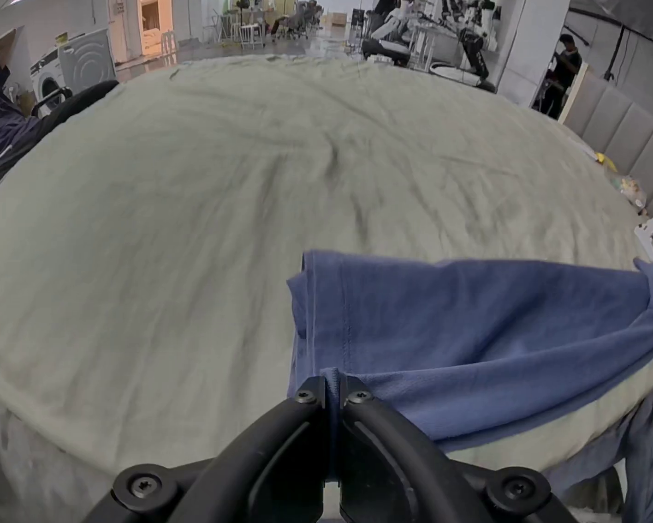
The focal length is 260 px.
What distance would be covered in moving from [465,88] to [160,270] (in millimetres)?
1068

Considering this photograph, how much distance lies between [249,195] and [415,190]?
17.2 centimetres

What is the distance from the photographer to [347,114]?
384 millimetres

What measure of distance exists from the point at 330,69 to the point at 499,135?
19.14 inches

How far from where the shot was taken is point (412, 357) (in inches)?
5.71

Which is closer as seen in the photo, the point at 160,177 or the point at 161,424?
the point at 161,424

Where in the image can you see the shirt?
(489, 341)

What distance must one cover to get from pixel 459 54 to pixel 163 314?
5455 millimetres

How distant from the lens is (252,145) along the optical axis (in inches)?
11.74

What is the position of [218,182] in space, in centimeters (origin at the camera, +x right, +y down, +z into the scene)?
(-11.2, -8.2, 24.9)

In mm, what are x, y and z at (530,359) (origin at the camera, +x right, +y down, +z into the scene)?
(127, 61, 124)

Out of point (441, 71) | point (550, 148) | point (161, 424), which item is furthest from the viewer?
point (441, 71)

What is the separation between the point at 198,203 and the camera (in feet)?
0.75

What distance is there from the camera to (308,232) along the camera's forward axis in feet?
0.70

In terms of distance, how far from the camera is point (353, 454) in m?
0.07

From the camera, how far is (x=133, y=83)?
605 mm

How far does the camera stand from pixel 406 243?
0.22 meters

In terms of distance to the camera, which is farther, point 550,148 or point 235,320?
point 550,148
